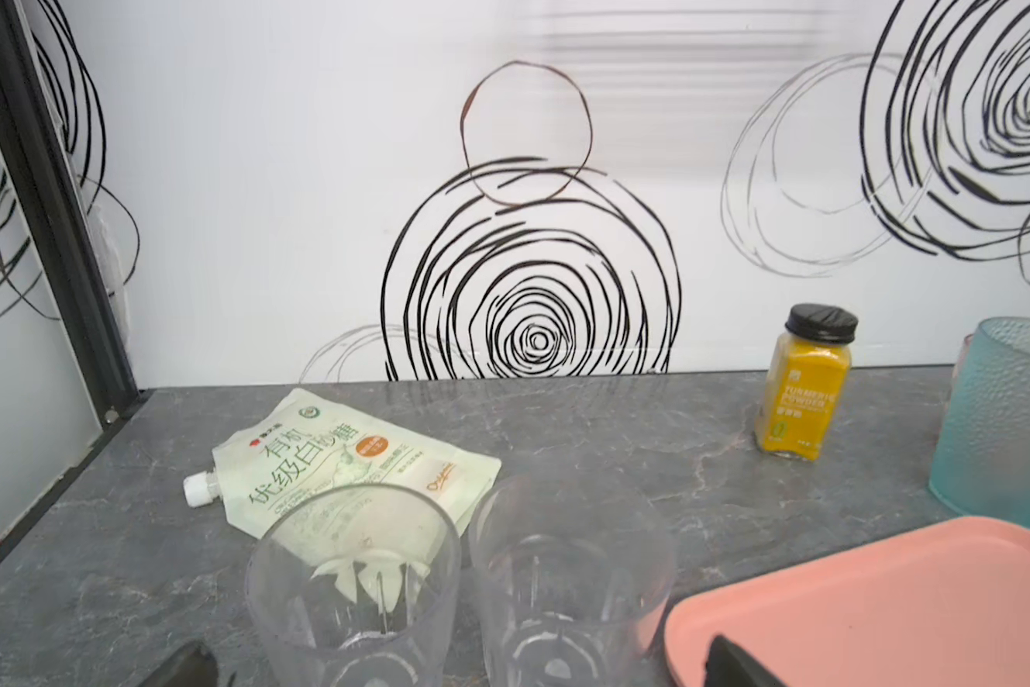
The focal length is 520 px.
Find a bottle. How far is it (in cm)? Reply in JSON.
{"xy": [811, 360], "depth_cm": 37.3}
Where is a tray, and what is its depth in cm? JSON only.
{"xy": [1017, 683], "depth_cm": 25.2}
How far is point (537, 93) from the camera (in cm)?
46.8
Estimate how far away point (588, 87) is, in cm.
46.8
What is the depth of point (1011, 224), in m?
0.527
